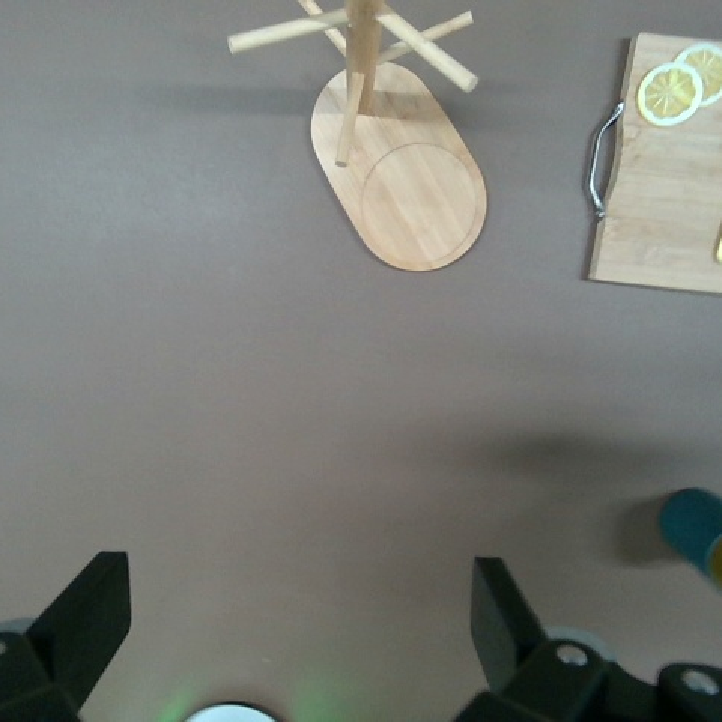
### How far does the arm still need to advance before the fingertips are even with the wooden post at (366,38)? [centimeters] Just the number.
24.7

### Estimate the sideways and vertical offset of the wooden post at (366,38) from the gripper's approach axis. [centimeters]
right 2.8 and up 26.2

